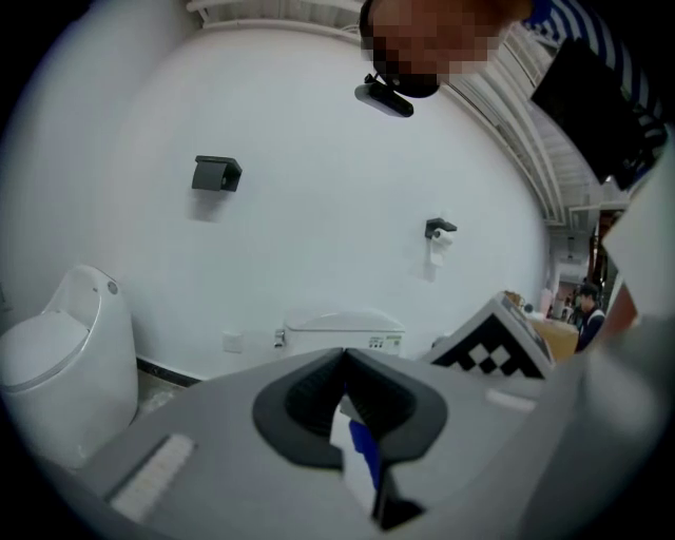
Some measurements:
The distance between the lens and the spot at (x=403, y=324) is 84.4 cm.
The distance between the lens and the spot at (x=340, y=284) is 71.8 cm.
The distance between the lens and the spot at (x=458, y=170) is 88.5 cm.
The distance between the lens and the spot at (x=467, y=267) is 97.4 cm.
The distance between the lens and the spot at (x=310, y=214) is 65.3 cm.
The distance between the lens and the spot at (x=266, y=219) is 60.6 cm.
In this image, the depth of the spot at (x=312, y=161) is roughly 63.1 cm.
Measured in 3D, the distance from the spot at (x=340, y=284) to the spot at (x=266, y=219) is 42.5 cm.
